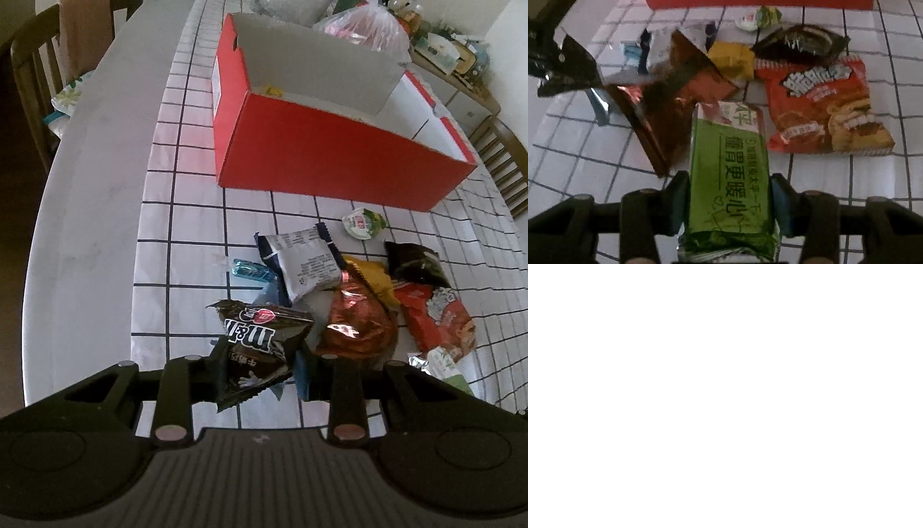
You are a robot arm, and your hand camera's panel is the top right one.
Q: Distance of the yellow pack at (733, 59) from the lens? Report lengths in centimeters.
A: 26.9 centimeters
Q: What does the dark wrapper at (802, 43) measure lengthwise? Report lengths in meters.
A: 0.076 meters
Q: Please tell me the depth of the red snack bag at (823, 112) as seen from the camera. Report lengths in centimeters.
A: 21.0 centimeters
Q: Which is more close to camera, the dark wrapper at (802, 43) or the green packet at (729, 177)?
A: the green packet
